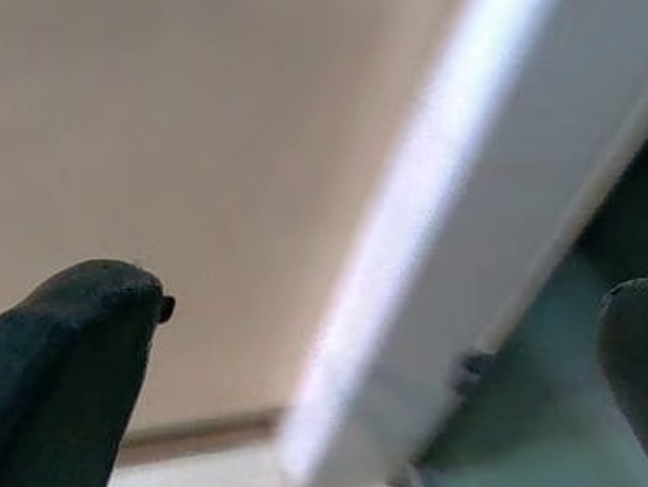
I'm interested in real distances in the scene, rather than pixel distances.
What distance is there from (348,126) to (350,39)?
8.0 cm

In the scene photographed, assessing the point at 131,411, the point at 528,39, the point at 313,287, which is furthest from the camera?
the point at 313,287

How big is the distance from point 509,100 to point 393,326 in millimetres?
249

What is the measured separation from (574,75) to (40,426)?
44.5cm

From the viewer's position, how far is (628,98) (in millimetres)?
479

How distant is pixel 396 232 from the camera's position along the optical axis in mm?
561

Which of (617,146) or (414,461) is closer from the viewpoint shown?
(617,146)

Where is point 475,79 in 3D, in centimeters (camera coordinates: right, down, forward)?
(9.7, -10.5, 44.6)

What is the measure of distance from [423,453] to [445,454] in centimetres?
4.1

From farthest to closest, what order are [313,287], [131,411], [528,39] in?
[313,287] → [528,39] → [131,411]

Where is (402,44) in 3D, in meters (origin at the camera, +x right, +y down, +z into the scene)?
(0.055, -0.139, 0.486)

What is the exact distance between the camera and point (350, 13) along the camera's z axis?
454mm

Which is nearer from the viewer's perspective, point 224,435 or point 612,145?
point 612,145

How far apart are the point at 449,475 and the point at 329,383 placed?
0.252m

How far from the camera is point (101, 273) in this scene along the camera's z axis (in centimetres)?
8.7

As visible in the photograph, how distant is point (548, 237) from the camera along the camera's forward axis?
582 millimetres

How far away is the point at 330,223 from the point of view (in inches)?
24.45

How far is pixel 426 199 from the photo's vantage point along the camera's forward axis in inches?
20.09

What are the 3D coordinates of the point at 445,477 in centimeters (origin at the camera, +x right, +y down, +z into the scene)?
(15.3, 29.2, 88.2)

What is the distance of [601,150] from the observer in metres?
0.515

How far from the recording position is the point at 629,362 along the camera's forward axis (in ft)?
0.312

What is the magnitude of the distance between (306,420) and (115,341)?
2.430 ft
